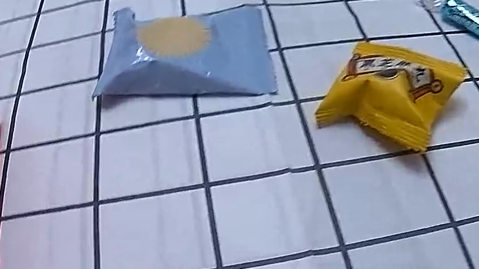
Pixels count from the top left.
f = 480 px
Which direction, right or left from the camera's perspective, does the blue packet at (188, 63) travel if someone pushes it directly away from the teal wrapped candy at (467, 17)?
left
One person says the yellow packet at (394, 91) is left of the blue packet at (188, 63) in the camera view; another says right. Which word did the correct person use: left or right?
right
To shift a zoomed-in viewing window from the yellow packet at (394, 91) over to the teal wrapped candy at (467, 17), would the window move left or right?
right
